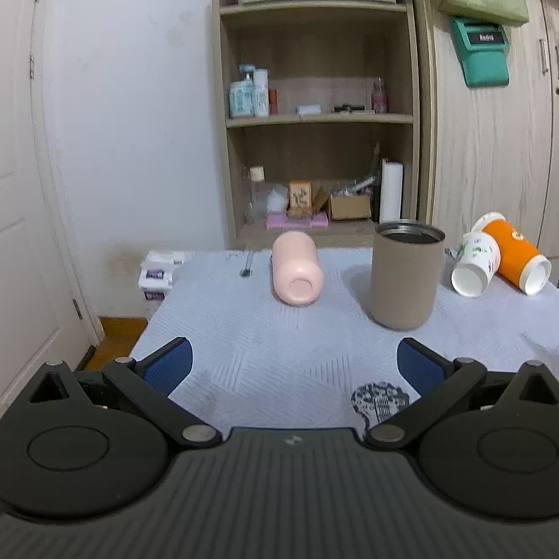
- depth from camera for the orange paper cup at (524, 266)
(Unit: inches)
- 14 in
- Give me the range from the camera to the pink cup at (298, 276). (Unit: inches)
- 14 in
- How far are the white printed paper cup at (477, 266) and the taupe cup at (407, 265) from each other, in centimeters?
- 14 cm
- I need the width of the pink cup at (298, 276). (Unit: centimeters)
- 6 cm
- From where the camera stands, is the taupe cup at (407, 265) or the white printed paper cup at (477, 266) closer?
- the taupe cup
